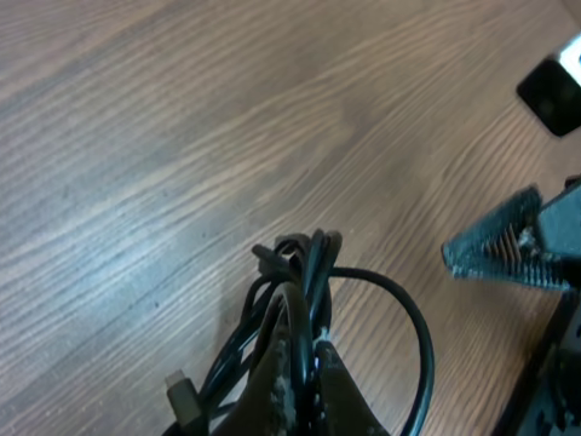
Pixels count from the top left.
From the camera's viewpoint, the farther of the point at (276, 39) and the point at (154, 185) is the point at (276, 39).
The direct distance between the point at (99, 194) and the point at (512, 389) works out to 16.2 in.
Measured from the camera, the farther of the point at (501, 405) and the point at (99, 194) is the point at (501, 405).
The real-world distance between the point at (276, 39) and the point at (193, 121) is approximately 5.1 in.
